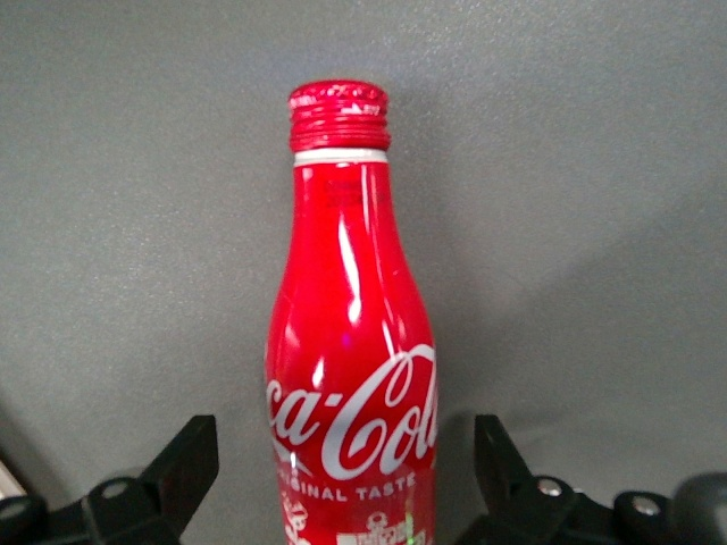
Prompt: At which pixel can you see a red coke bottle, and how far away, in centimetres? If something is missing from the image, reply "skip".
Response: (353, 341), 10.7 cm

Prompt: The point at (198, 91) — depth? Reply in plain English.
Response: The camera is separated from the point at (198, 91) by 14.9 cm.

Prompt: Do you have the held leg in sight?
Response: No

